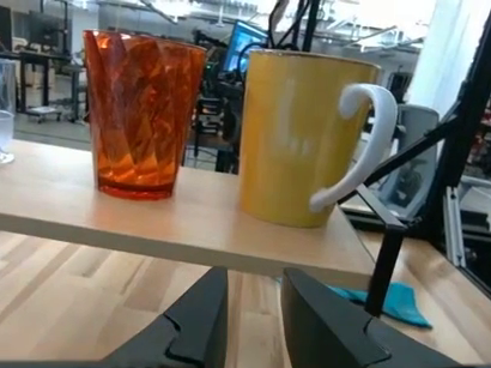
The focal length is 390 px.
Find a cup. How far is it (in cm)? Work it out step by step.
Pixel: (309, 91)
Edges: (308, 226), (325, 55)
Span in pixels = √((325 − 308)² + (226 − 55)²) = 172 px
True span ≈ 11.9 cm
Distance from the camera = focal length × true span / span in pixels = 390 × 11.9 / 172 = 27.0 cm
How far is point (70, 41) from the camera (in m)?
4.84
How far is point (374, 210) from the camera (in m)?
0.25
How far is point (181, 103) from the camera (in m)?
0.28
